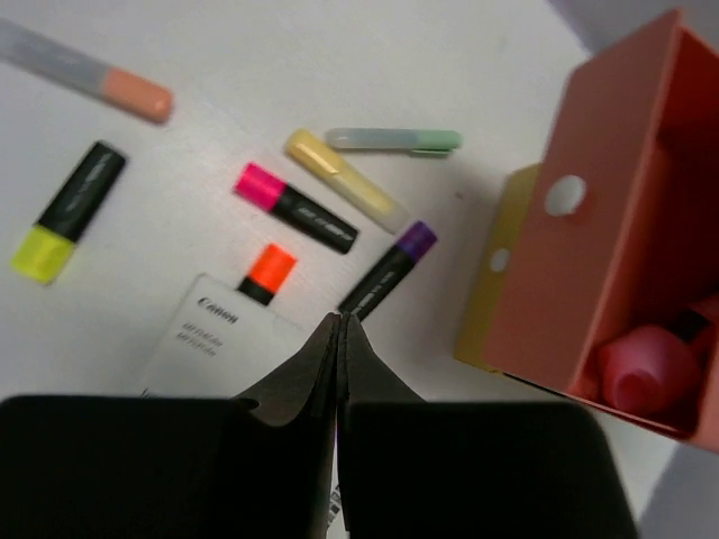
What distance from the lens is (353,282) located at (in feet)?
1.234

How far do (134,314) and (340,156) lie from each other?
20.1cm

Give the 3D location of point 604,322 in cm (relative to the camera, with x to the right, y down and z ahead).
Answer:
(14.6, 2.8, 26.1)

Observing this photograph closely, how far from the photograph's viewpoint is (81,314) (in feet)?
1.027

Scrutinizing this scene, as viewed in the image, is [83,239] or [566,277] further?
[83,239]

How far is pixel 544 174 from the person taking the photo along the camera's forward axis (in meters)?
0.254

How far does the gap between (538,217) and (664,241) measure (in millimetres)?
98

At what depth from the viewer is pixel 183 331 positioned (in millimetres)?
318

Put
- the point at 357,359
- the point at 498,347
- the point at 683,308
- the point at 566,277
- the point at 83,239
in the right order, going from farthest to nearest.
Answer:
the point at 83,239
the point at 683,308
the point at 498,347
the point at 566,277
the point at 357,359

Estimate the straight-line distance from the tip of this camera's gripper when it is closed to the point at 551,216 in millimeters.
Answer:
145

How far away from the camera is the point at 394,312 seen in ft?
1.273

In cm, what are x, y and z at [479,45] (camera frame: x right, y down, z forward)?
(11.3, -21.9, 41.4)

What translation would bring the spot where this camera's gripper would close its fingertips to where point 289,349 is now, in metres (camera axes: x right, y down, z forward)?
(-0.047, 0.039, 0.182)

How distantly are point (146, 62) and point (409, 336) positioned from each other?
0.993 ft

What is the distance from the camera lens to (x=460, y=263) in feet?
1.338

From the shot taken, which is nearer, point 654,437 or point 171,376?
point 171,376

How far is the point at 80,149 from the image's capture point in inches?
12.30

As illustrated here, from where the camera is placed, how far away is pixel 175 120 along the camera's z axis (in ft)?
1.090

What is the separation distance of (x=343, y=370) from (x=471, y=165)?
0.356m

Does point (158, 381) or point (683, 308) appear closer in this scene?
point (683, 308)

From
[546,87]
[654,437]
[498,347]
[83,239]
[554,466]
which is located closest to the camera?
[554,466]

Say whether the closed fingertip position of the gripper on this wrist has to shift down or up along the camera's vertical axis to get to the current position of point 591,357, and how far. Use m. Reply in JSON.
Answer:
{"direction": "down", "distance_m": 0.032}

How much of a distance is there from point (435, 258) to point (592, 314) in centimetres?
21.8

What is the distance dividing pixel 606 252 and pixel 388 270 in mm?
197

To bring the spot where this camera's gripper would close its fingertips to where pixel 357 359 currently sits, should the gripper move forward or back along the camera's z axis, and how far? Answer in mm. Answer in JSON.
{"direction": "back", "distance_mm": 48}

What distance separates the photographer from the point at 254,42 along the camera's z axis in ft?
1.148

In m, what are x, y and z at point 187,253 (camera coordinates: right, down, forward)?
(-0.132, -0.017, 0.335)
